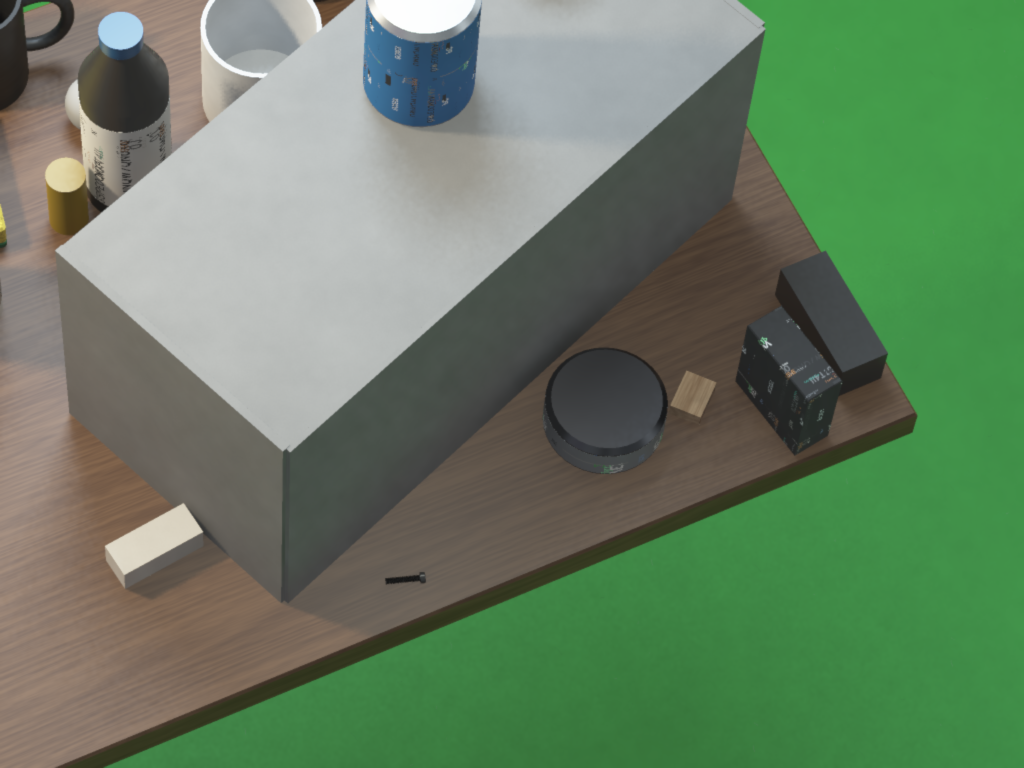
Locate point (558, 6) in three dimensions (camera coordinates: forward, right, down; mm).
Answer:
(2717, 31, -253)

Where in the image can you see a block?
[692,397]

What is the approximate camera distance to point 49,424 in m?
2.80

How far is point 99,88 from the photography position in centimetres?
274.8

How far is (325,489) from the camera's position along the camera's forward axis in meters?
2.65

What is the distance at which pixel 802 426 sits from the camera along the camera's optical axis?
2777 millimetres

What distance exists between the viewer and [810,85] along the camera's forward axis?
4.00 metres

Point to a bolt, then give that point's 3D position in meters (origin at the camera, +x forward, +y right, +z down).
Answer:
(407, 579), at (2.748, -0.071, 0.132)

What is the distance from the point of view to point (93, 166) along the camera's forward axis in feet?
9.28

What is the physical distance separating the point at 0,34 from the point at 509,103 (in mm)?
392

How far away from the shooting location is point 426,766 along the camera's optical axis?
3635 mm

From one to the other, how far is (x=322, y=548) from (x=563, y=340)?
0.788ft

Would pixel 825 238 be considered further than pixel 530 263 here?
Yes

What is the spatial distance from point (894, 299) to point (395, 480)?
124.1cm

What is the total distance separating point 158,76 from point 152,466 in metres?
0.27

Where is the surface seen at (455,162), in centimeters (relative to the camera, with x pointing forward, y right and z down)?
(265.5, -3.7, -14.5)

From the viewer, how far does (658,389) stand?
2.80m

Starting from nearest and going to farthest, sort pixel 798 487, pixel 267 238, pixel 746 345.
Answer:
pixel 267 238 → pixel 746 345 → pixel 798 487
